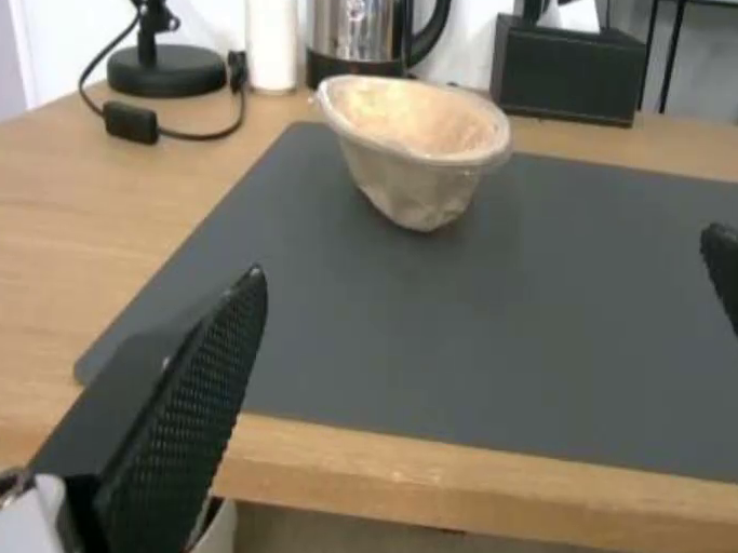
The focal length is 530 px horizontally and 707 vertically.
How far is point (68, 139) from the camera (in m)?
0.494
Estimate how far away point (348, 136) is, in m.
0.377
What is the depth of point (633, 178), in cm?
58.4
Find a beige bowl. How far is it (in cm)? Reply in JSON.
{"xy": [425, 163], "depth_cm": 34.8}
